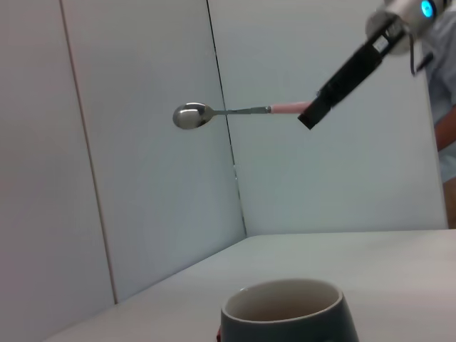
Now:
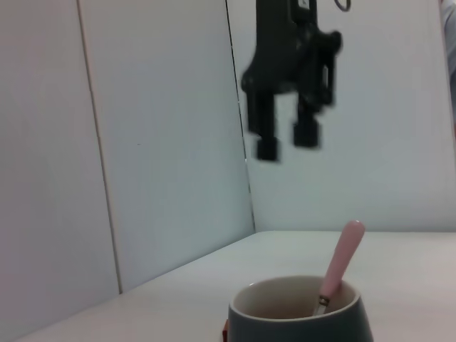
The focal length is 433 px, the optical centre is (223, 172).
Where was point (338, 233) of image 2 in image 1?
[326, 234]
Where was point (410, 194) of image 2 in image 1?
[393, 194]
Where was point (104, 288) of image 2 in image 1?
[99, 299]
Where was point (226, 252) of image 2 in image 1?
[218, 258]
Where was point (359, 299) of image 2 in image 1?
[343, 299]
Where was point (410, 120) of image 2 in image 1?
[391, 122]
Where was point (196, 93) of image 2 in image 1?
[182, 103]
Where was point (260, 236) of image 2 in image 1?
[251, 241]
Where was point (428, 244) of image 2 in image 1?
[412, 242]
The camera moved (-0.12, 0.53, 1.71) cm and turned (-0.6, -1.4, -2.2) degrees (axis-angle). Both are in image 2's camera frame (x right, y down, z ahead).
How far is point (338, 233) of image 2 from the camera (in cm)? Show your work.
Match in image 1: (326, 234)
Lens distortion: small
With the camera's turn undone = (326, 234) rotated by (0.6, 1.4, 2.2) degrees = (335, 234)
Disparity in x = 335 - 338 = -3 px, too small to triangulate
Estimated depth: about 81.2 cm
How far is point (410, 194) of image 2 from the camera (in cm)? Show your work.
Match in image 1: (393, 194)
Lens distortion: small
With the camera's turn undone = (393, 194) rotated by (0.6, 1.4, 2.2) degrees = (404, 196)
Disparity in x = 404 - 410 = -6 px, too small to triangulate
Estimated depth: about 74.4 cm
